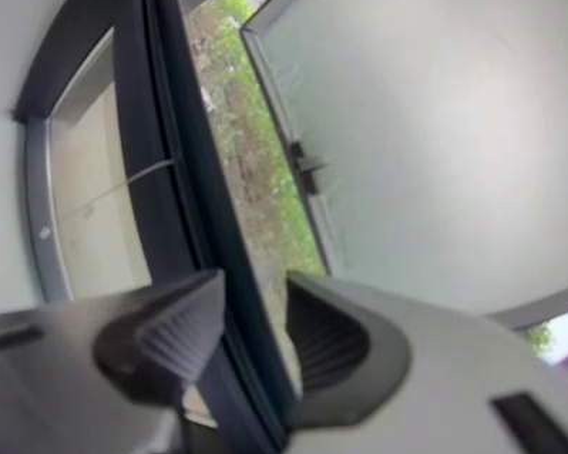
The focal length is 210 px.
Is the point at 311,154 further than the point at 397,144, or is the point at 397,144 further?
the point at 311,154

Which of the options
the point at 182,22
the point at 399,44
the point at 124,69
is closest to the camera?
the point at 182,22

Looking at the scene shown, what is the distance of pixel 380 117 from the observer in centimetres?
34.1

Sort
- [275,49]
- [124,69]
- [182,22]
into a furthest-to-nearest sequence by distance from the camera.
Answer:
[275,49]
[124,69]
[182,22]

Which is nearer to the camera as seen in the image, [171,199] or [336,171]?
[171,199]

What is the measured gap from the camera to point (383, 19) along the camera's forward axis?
0.263m

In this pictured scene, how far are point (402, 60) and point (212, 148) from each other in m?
0.374

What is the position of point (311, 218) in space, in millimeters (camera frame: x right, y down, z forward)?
(55, -17, 443)

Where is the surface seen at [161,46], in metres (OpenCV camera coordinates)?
(-0.122, -0.178, 0.143)

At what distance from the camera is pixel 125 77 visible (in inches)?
6.26

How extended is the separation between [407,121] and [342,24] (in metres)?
0.237

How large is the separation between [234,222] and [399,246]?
0.354 m

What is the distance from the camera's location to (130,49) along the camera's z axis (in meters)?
0.147

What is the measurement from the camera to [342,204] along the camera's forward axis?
430 mm

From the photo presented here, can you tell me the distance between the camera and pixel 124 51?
0.500ft

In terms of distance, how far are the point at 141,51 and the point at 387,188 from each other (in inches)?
16.63

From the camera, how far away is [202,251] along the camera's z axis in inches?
6.30

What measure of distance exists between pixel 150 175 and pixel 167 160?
31 mm

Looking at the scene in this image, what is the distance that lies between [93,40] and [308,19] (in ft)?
1.685

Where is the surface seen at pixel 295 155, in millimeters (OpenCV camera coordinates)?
(26, -143, 420)

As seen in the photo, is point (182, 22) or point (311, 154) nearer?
point (182, 22)

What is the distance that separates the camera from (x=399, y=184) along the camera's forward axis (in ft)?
1.195

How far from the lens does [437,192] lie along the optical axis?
33.4 centimetres
